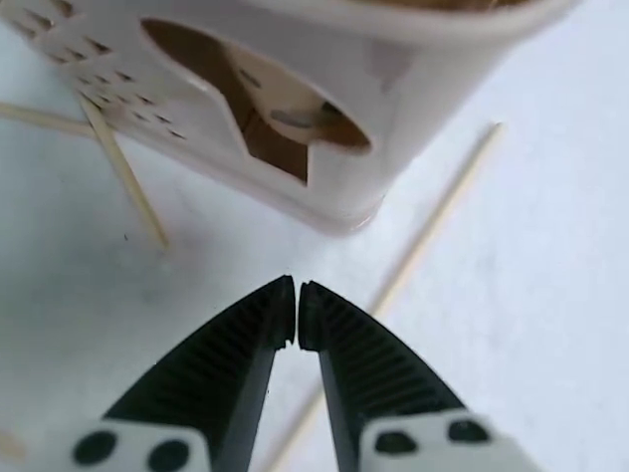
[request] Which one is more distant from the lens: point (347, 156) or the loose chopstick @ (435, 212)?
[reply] the loose chopstick @ (435, 212)
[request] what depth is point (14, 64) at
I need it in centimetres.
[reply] 21.7 centimetres
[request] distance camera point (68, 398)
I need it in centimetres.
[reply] 19.3 centimetres
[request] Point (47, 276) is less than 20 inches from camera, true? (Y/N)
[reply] Y
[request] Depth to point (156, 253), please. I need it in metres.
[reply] 0.203 metres
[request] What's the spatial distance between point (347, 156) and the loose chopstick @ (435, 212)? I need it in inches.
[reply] 4.7 inches
